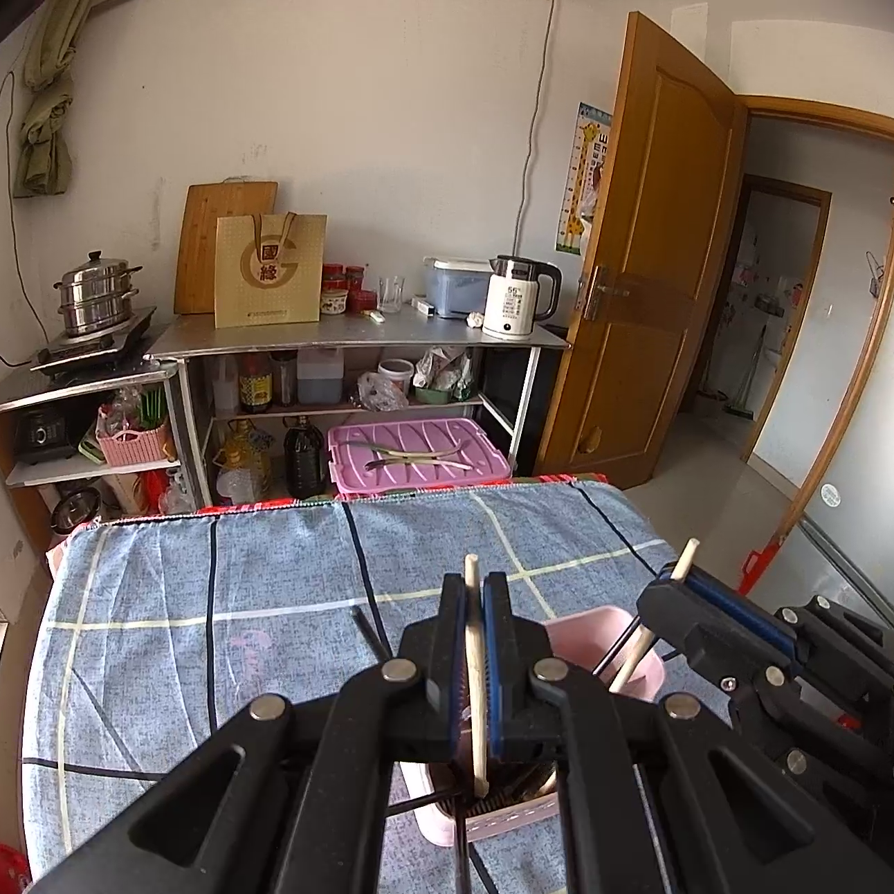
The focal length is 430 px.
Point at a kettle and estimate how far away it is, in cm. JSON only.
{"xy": [513, 286], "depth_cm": 108.7}
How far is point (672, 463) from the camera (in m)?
2.29
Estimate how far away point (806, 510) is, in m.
0.80
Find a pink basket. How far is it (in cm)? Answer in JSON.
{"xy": [129, 448], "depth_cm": 85.1}
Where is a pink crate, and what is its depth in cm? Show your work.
Location: (417, 435)
Edges: (330, 462), (496, 449)
Span in pixels = sqrt((496 - 330)**2 + (462 - 449)**2) = 167 px
Physical span ~ 53.9 cm
Distance = focal length * physical span / span in pixels = 430 * 53.9 / 167 = 138.8 cm
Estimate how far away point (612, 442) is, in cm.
168.3
